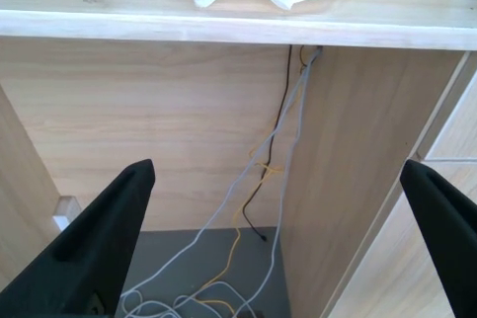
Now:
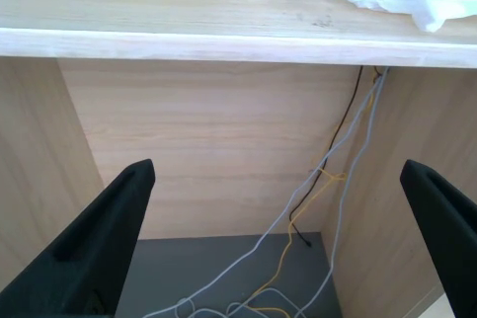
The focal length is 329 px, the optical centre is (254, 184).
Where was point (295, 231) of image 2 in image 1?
[249, 225]
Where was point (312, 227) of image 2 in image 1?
[267, 222]
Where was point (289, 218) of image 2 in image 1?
[242, 213]
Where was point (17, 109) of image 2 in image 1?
out of view
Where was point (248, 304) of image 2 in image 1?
[195, 297]
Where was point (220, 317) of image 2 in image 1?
[166, 309]
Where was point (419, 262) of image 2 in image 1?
[333, 253]
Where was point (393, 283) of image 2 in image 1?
[318, 275]
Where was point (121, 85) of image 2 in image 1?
[52, 77]
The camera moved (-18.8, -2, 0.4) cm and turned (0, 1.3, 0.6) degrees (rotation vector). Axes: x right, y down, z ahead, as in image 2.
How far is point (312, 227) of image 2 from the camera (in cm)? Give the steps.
Same point in image 1: (267, 222)
Lens distortion: small
Corrected for the turn = (267, 222) rotated by (0, -1.3, -0.6) degrees = (260, 222)
Parallax in x = 260 - 312 = -52 px
Pixels from centre = 260 - 254 = 6 px
Depth = (focal length × move right - pixels from centre × move ahead) / parallax = (329 × (-18.8) - 6 × 0.4) / (-52) = (-6185.2 - 2.4) / (-52) = -6187.6 / (-52) = 119.0 cm
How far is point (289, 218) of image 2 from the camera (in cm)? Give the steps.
Same point in image 1: (242, 213)
Lens distortion: small
Corrected for the turn = (242, 213) rotated by (0, -1.3, -0.6) degrees = (235, 213)
Parallax in x = 235 - 289 = -54 px
Pixels from centre = 235 - 254 = -19 px
Depth = (focal length × move right - pixels from centre × move ahead) / parallax = (329 × (-18.8) - (-19) × 0.4) / (-54) = (-6185.2 - (-7.6)) / (-54) = -6177.6 / (-54) = 114.4 cm
